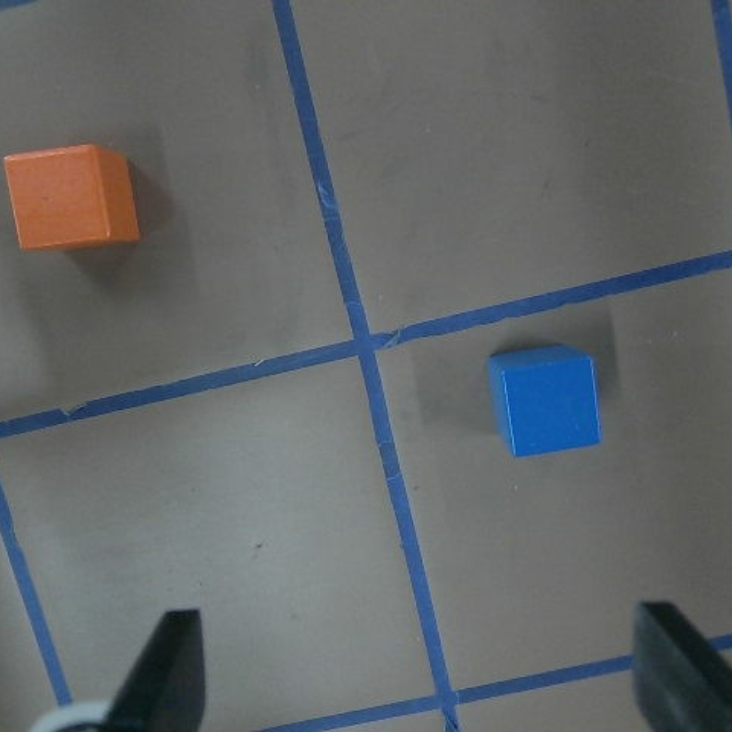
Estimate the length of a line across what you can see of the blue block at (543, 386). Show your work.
Real size ≈ 5.8 cm
Edge pixels: (538, 350), (553, 451)
Apparent size = √((553 − 538)² + (451 − 350)²) = 102 px
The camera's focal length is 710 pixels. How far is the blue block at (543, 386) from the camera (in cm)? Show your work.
Distance from the camera = focal length × real size / apparent size = 710 × 5.8 / 102 = 40.4 cm
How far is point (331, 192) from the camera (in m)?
0.412
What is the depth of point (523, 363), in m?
0.389
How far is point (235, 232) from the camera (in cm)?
41.7
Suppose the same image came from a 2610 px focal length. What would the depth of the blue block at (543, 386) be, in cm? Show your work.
Distance from the camera = focal length × real size / apparent size = 2610 × 5.8 / 102 = 148.4 cm
